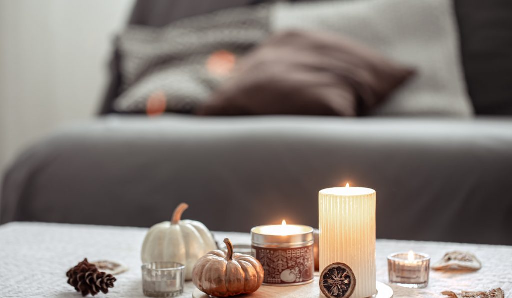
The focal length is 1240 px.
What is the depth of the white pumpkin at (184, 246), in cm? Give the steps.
Endpoints: (142, 263), (194, 220)
Real size ≈ 8.9 cm
Size in the image = √((194 − 142)² + (263 − 220)²) = 67 px
Depth = focal length × real size ÷ size in the image = 1240 × 8.9 ÷ 67 = 164.7 cm
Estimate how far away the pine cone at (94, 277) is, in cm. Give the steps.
Endpoints: (70, 268), (108, 292)
Real size ≈ 5.7 cm
Size in the image = √((108 − 70)² + (292 − 268)²) = 45 px
Depth = focal length × real size ÷ size in the image = 1240 × 5.7 ÷ 45 = 157.1 cm
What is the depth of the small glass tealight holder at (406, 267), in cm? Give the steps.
Endpoints: (387, 268), (430, 268)
Real size ≈ 5.4 cm
Size in the image = 430 − 387 = 43 px
Depth = focal length × real size ÷ size in the image = 1240 × 5.4 ÷ 43 = 155.7 cm
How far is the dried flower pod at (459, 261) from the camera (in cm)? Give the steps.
Endpoints: (432, 264), (481, 265)
Real size ≈ 6.6 cm
Size in the image = √((481 − 432)² + (265 − 264)²) = 49 px
Depth = focal length × real size ÷ size in the image = 1240 × 6.6 ÷ 49 = 167.0 cm
